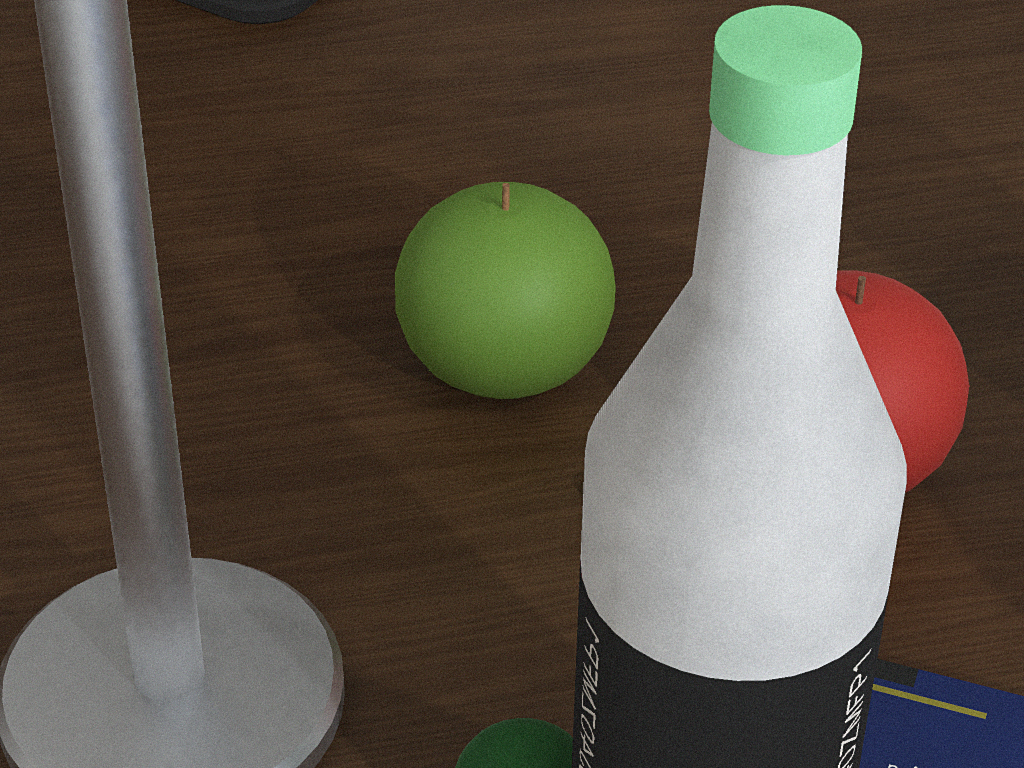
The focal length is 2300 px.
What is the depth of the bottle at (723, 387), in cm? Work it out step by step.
Physical span ≈ 6.0 cm
Edge pixels: (618, 383), (879, 395)
Span in the image = √((879 - 618)² + (395 - 383)²) = 261 px
Depth = focal length · physical span / span in the image = 2300 · 6.0 / 261 = 52.9 cm
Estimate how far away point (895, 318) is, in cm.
76.2
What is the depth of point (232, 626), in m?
0.736
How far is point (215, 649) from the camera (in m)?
0.729
